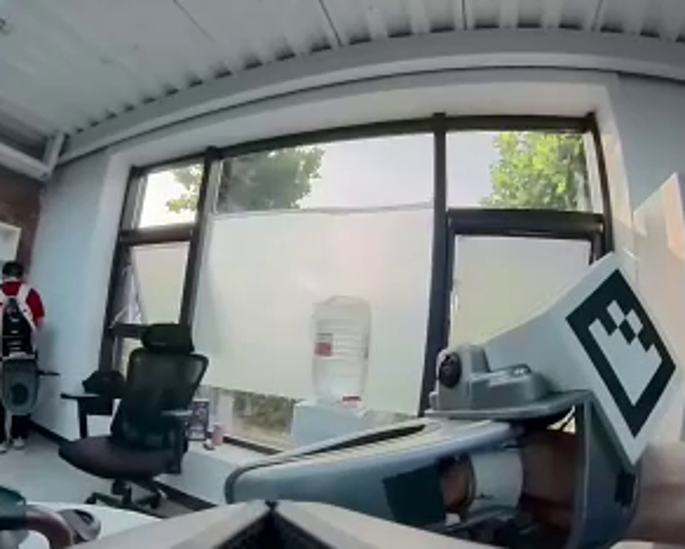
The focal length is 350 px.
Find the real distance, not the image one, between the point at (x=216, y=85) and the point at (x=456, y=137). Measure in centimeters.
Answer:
161.9 cm
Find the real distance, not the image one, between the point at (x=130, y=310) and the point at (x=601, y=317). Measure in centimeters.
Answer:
313.3 cm
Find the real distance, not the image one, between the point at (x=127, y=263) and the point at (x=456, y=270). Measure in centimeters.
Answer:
257.2 cm
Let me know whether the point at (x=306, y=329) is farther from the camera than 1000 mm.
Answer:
Yes
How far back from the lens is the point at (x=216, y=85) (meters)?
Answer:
2.293 m
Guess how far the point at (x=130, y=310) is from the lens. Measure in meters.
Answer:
2.624 m
